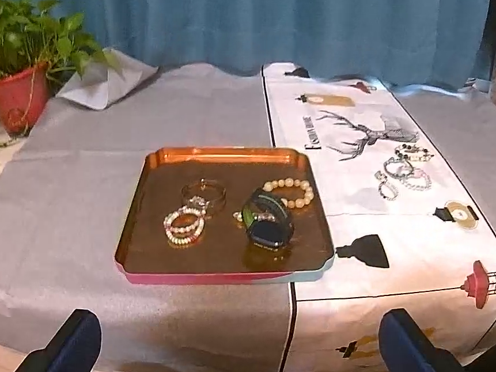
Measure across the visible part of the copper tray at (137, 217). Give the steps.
True size ≈ 26.0 cm
Edges: (127, 215), (324, 215)
Size in the image = 324 - 127 = 197 px
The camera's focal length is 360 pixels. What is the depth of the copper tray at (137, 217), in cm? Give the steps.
Depth = focal length · true size / size in the image = 360 · 26.0 / 197 = 47.5 cm
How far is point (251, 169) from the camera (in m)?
0.543
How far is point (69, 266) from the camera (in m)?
0.396
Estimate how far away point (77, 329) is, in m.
0.095
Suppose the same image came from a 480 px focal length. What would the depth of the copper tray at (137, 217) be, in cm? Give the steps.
Depth = focal length · true size / size in the image = 480 · 26.0 / 197 = 63.4 cm
